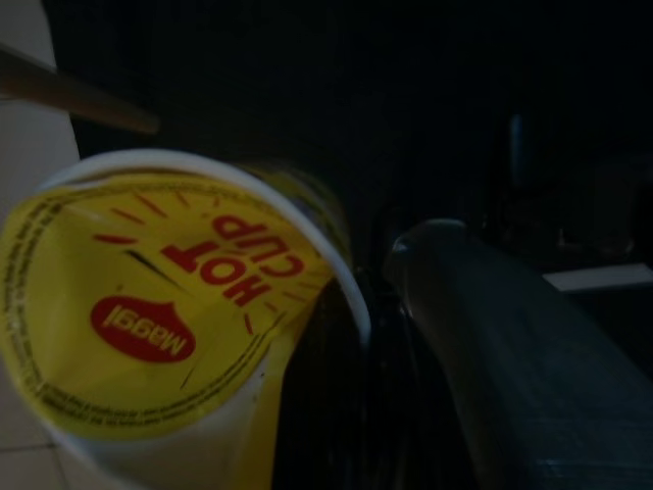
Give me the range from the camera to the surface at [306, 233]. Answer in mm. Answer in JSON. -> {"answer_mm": 74}
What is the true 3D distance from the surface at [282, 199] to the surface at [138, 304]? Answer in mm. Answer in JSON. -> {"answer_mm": 57}
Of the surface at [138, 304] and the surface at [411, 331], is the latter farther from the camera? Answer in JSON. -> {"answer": false}
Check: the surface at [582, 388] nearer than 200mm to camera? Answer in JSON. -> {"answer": true}
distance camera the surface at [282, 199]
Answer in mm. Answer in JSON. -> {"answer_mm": 70}
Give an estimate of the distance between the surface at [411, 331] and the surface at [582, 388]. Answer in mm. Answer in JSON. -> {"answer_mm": 64}
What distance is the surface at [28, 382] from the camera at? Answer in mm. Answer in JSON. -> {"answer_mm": 83}
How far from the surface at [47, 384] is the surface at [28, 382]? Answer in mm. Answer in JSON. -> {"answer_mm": 3}
